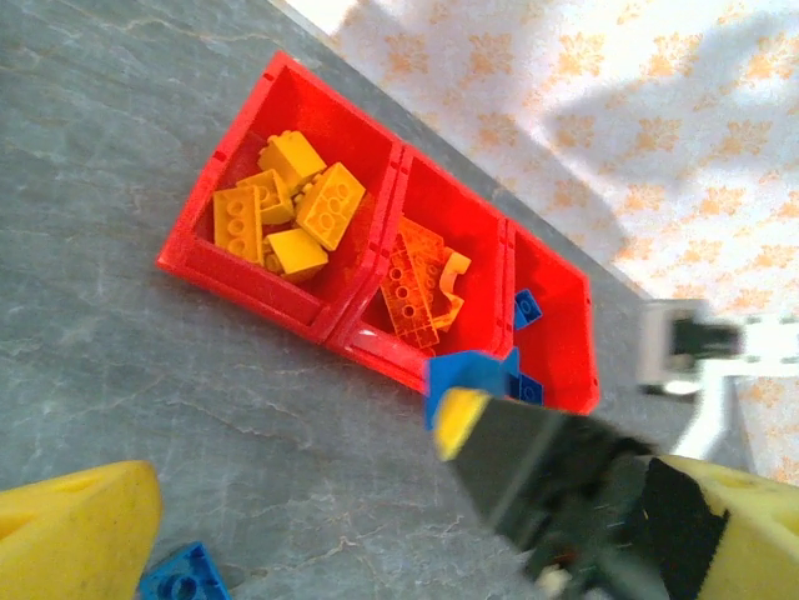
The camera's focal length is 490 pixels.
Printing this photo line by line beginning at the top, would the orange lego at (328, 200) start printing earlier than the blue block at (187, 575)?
yes
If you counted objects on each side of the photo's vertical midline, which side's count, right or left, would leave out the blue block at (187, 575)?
right
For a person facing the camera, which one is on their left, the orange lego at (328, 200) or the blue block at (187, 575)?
the orange lego
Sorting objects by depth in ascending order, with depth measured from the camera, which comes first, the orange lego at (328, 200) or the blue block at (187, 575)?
the blue block
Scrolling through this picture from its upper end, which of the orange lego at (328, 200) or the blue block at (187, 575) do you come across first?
the orange lego
